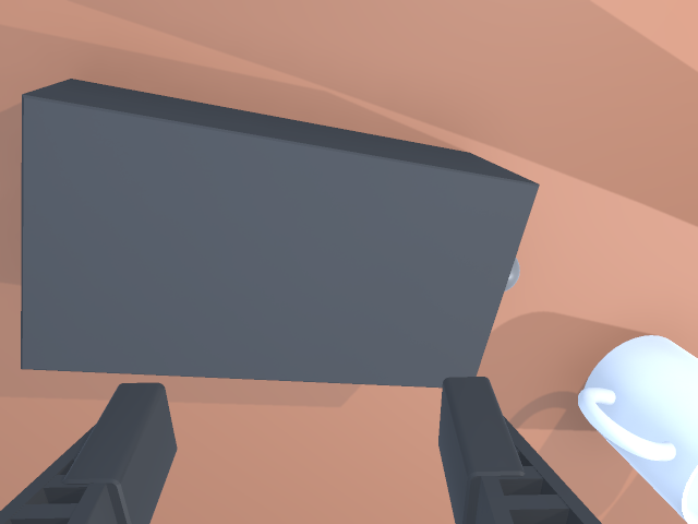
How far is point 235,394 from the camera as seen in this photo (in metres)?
0.317

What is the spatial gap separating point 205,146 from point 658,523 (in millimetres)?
489

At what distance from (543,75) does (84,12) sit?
0.222 meters

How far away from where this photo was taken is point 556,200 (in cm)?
31.8

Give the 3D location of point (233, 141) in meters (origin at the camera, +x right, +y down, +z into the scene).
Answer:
(-0.041, -0.043, 0.194)

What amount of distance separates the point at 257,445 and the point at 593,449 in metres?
0.251

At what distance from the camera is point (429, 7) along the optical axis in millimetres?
260

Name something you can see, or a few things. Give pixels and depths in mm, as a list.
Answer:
- box [254,245]: 211 mm
- mug [653,411]: 328 mm

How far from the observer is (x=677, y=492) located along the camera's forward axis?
306 mm

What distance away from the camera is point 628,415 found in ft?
1.119

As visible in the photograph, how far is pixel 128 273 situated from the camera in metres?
0.203

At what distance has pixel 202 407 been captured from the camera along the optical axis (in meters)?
0.315

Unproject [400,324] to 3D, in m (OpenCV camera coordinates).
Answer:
(0.023, 0.028, 0.240)

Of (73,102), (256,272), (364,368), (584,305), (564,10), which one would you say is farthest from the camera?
(584,305)

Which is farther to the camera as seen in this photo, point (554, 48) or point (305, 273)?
point (554, 48)

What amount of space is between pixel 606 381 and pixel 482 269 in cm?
18.4

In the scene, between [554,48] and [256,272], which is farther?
[554,48]

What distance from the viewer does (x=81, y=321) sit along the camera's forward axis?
20.6cm
